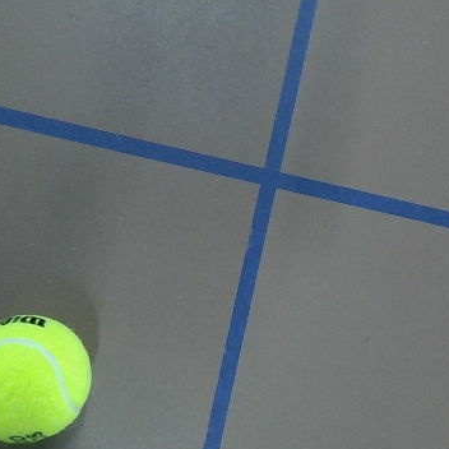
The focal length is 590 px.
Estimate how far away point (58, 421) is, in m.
0.303
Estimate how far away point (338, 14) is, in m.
0.364
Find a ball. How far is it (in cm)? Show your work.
Location: (26, 371)
Opposite edges: (24, 315), (24, 443)
Apparent size = 443 − 315 = 128 px
Physical size ≈ 6.6 cm
Depth = focal length × physical size / apparent size = 590 × 6.6 / 128 = 30.4 cm
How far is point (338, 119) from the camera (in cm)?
36.6
